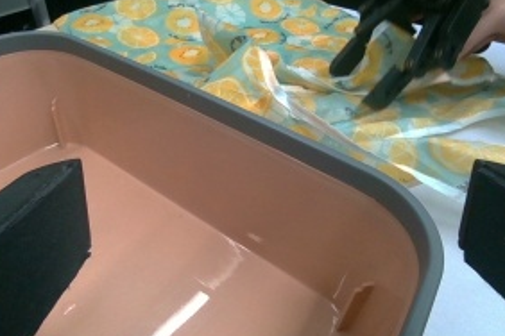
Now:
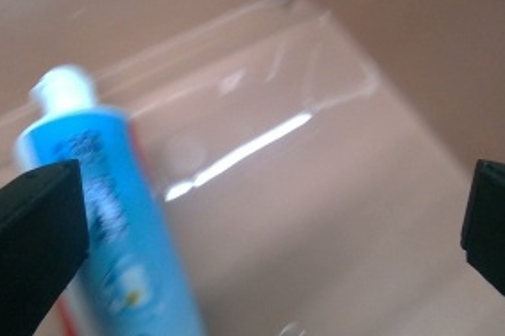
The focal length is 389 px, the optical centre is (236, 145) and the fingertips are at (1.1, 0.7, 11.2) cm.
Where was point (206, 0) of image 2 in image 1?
[3, 152]
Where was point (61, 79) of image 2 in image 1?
out of view
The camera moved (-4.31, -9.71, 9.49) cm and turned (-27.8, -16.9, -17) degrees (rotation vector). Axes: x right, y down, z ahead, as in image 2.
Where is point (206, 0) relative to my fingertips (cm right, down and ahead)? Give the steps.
In image 1: (3, 152)
Lens distortion: small
Corrected for the turn = (3, 152) rotated by (27.8, 16.9, 17) degrees = (153, -95)
Shift in y = -95 − 0 = -95 px
Pixels from centre = -95 − 145 = -240 px
Depth = (focal length × move down − pixels from centre × move ahead) ÷ shift = (389 × (-9.71) − (-240) × 9.49) ÷ (-95) = (-3777.19 − (-2277.6)) ÷ (-95) = -1499.59 ÷ (-95) = 15.8 cm
Right of the camera = (x − centre x) × depth ÷ focal length = (206 − 236) × 15.8 ÷ 389 = -1.2 cm
Down from the camera = (y − centre y) × depth ÷ focal length = (0 − 145) × 15.8 ÷ 389 = -5.9 cm
Offset = (right, down, depth) − fingertips = (-1.2, -5.9, 15.8) − (1.1, 0.7, 11.2) = (-2.3, -6.6, 4.6) cm
Is that point where the fingertips would close? no
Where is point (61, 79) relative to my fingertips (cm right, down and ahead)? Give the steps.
In image 1: out of view, so can't triangulate
Depth by eye ≈ 12.3 cm
Right of the camera = (x − centre x) × depth ÷ focal length = (61 − 236) × 12.3 ÷ 389 = -5.5 cm
Down from the camera = (y − centre y) × depth ÷ focal length = (79 − 145) × 12.3 ÷ 389 = -2.1 cm
Offset = (right, down, depth) − fingertips = (-5.5, -2.1, 12.3) − (1.1, 0.7, 11.2) = (-6.6, -2.8, 1.1) cm
Is that point where the fingertips would close? no
